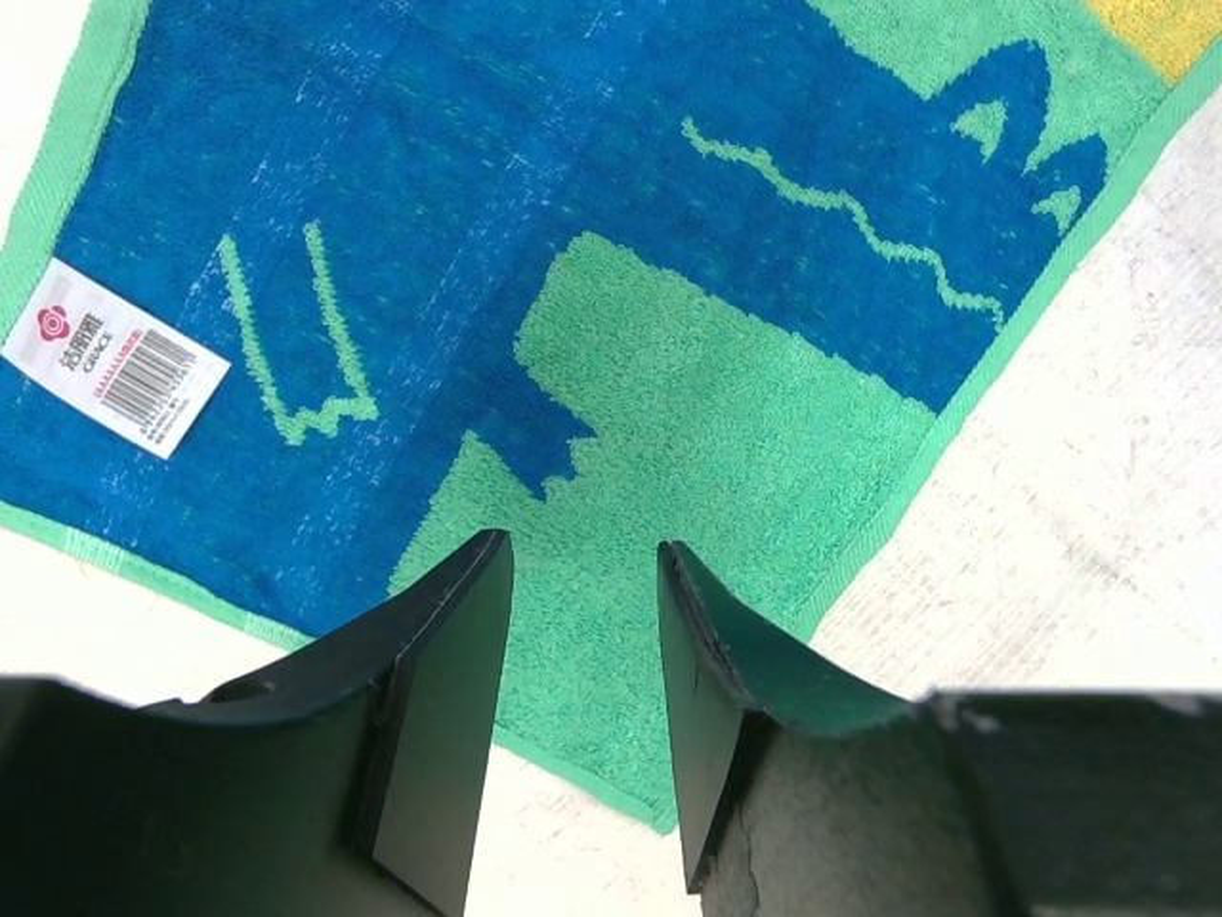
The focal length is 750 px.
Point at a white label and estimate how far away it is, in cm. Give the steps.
Position in the image: (138, 377)
Opposite edges: (81, 412), (141, 312)
Span in pixels = sqrt((141 - 81)**2 + (412 - 312)**2) = 117 px
Real span ~ 3.1 cm
Distance = focal length * real span / span in pixels = 750 * 3.1 / 117 = 19.9 cm
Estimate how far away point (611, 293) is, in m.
0.21
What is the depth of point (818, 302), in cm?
21.8
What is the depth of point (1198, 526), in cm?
25.6
